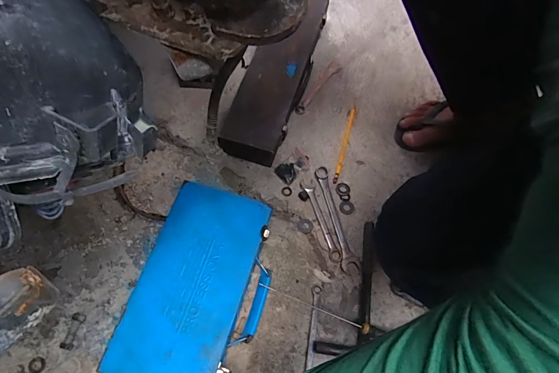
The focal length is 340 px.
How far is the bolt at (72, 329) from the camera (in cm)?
50.0
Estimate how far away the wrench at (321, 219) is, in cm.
60.3
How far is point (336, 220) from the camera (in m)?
0.604
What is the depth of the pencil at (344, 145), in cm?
66.6
